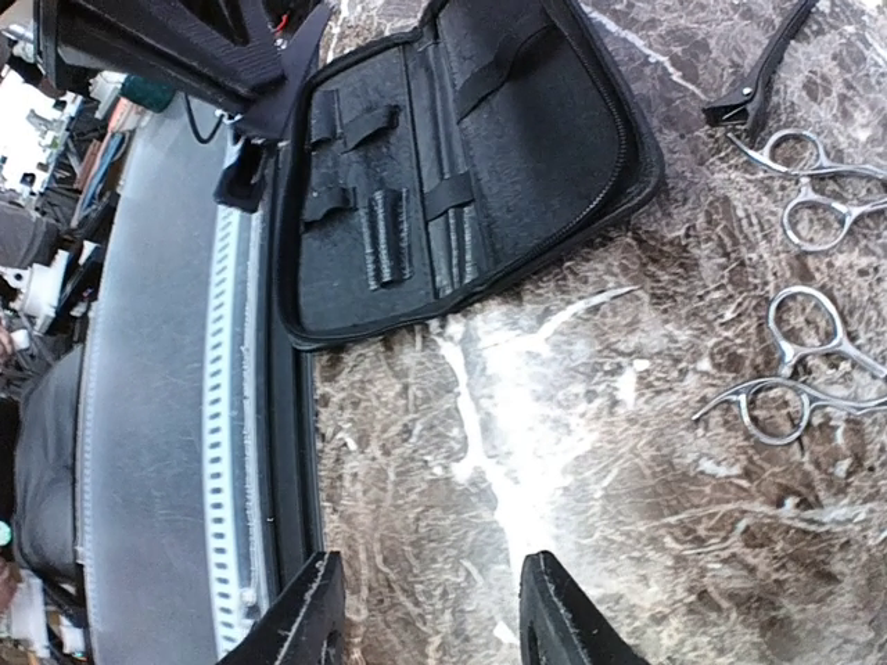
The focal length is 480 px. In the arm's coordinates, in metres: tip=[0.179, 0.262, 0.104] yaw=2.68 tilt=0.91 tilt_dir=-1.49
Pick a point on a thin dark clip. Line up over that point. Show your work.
Thin dark clip: at (743, 107)
Going straight down, the gripper lands at: (568, 526)
Gap right in the picture ≈ 0.099 m
Gap up in the picture ≈ 0.153 m
Picture right, in the arm's axes = (cos(yaw), sin(yaw)) = (cos(2.68), sin(2.68)) = (-0.895, 0.445)
Picture up, in the arm's axes = (-sin(yaw), cos(yaw)) = (-0.445, -0.895)
Move = gap right × picture right + gap up × picture up = 0.099 × (-0.895, 0.445) + 0.153 × (-0.445, -0.895) = (-0.157, -0.093) m
Goal = tip + move = (0.179, 0.262) + (-0.157, -0.093) = (0.022, 0.169) m
Length of the move = √((-0.157)² + (-0.093)²) = 0.182 m
Lined up already (within 0.02 m)? 0.182 ≥ 0.02, so no
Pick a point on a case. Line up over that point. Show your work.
Case: at (476, 142)
Going straight down, the gripper lands at: (568, 526)
Gap right in the picture ≈ -0.026 m
Gap up in the picture ≈ 0.180 m
Picture right, in the arm's axes = (cos(yaw), sin(yaw)) = (cos(2.68), sin(2.68)) = (-0.895, 0.445)
Picture up, in the arm's axes = (-sin(yaw), cos(yaw)) = (-0.445, -0.895)
Move = gap right × picture right + gap up × picture up = -0.026 × (-0.895, 0.445) + 0.180 × (-0.445, -0.895) = (-0.057, -0.173) m
Goal = tip + move = (0.179, 0.262) + (-0.057, -0.173) = (0.122, 0.089) m
Length of the move = √((-0.057)² + (-0.173)²) = 0.182 m
Lined up already (within 0.02 m)? 0.182 ≥ 0.02, so no
